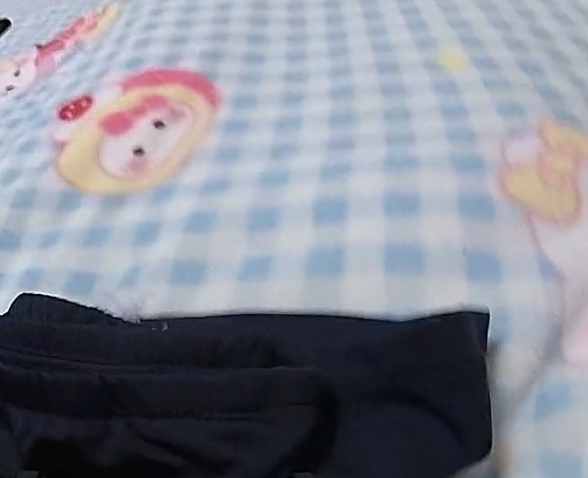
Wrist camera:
Prompt: Distance of pixel (332, 143) from the lens?
Response: 26.8 centimetres.

Prompt: Which has more distance from the camera: pixel (81, 7) or pixel (190, 459)?
Response: Pixel (81, 7).

Prompt: Find the real distance, not the image one, between pixel (568, 381) and pixel (98, 56).
Response: 40.2 centimetres.

Prompt: Camera distance of pixel (342, 123)?
Response: 28.3 centimetres.

Prompt: How long would a straight line from pixel (190, 459) to pixel (81, 7) be?
Response: 69.4 centimetres.

